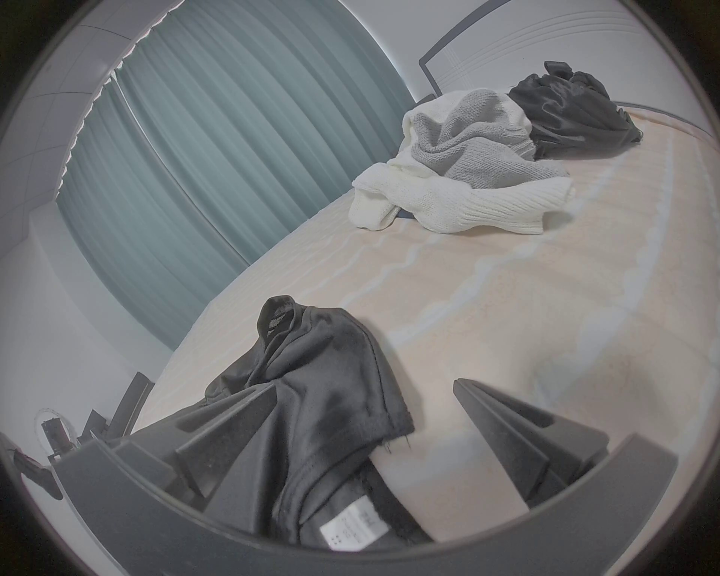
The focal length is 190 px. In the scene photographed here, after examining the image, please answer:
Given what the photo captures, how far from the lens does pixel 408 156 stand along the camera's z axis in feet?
0.683

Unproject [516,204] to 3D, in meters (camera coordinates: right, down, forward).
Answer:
(0.113, -0.060, 0.109)

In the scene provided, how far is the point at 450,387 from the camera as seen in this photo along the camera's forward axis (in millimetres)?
85

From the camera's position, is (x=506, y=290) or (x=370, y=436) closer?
(x=370, y=436)

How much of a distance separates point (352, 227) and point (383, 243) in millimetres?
137

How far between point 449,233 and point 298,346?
6.65 inches

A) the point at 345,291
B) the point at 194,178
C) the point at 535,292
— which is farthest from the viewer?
the point at 194,178

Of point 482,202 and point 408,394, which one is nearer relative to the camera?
point 408,394

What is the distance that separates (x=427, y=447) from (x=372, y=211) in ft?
0.946

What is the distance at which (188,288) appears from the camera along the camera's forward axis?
1396mm

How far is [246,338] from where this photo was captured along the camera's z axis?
0.280 metres

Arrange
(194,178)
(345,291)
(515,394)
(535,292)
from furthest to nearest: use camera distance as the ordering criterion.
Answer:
(194,178), (345,291), (535,292), (515,394)

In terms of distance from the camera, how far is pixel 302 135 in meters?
1.035

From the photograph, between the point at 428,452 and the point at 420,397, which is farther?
the point at 420,397

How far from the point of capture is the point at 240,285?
2.467 feet

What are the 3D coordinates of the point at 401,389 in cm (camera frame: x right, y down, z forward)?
(2.3, 5.6, 9.8)

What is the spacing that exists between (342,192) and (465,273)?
4.383ft

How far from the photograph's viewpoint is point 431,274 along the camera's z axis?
0.152 metres

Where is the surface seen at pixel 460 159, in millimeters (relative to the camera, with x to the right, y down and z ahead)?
(103, -131, 161)

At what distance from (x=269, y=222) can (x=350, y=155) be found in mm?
735

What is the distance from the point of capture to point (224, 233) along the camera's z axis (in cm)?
124.9

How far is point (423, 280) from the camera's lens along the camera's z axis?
0.501ft

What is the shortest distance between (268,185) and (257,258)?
1.834 ft
